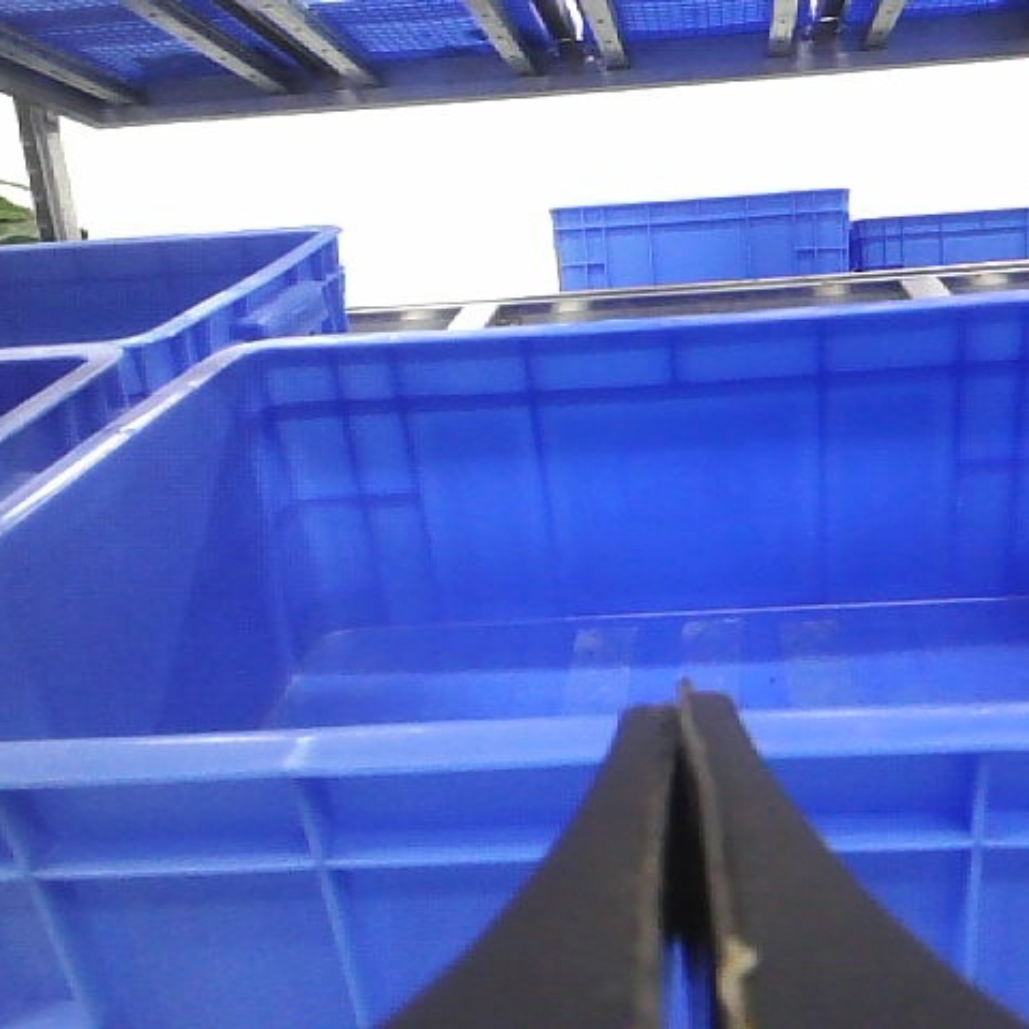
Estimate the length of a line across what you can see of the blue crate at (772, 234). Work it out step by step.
True size ≈ 41.8 cm
Edge pixels: (556, 250), (847, 230)
Size in pixels = √((847 − 556)² + (250 − 230)²) = 292 px
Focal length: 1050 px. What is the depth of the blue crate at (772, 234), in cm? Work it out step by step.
Depth = focal length × true size / size in pixels = 1050 × 41.8 / 292 = 150.3 cm
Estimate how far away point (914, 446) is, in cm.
51.2
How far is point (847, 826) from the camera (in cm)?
22.0
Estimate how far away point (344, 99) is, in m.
2.049
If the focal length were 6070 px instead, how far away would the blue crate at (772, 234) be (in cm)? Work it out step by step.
Depth = focal length × true size / size in pixels = 6070 × 41.8 / 292 = 868.9 cm
